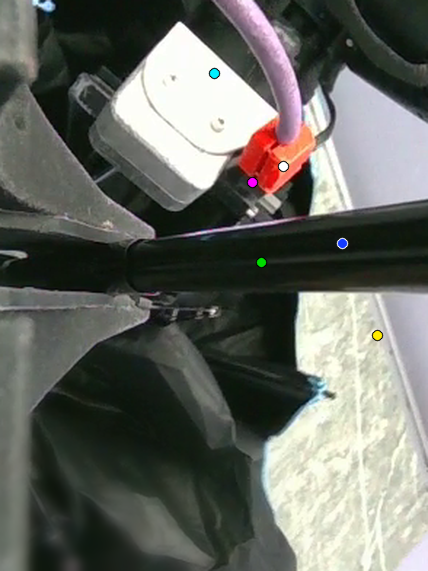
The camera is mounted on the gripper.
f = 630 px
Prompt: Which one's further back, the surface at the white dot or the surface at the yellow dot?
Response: surface at the yellow dot

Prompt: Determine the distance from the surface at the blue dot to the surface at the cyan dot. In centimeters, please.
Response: 15.1

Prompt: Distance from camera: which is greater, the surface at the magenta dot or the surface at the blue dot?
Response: surface at the magenta dot

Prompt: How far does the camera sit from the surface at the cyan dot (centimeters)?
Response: 21.1

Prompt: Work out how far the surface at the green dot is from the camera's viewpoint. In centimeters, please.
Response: 8.6

